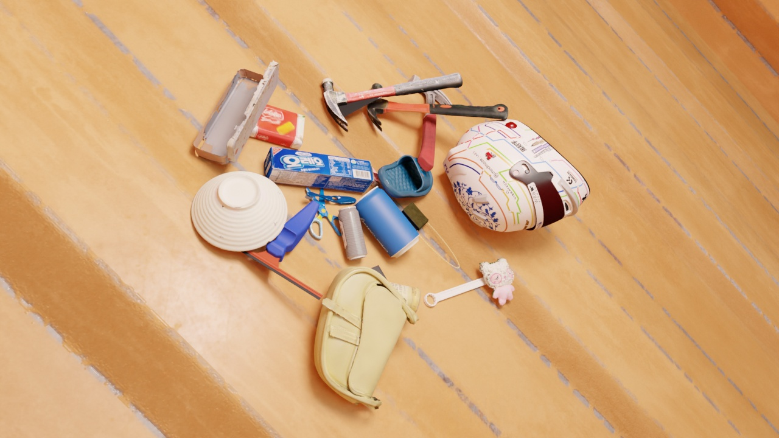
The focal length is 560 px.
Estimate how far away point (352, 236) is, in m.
1.134
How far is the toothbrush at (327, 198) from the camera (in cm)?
118.3
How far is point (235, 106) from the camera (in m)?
1.048
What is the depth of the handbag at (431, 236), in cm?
125.0
